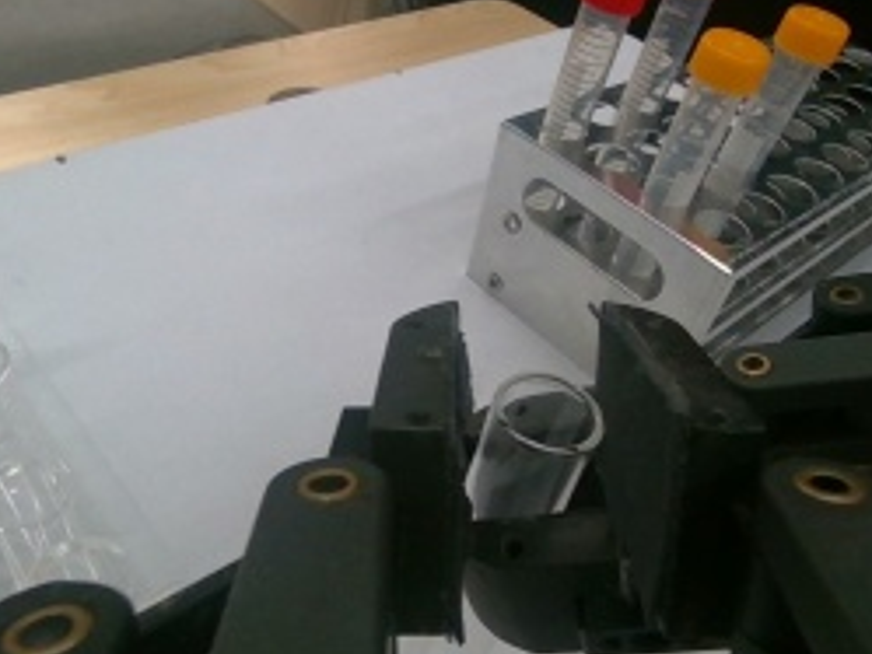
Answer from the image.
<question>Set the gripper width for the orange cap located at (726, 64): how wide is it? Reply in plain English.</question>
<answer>Just about 2.0 centimeters.</answer>
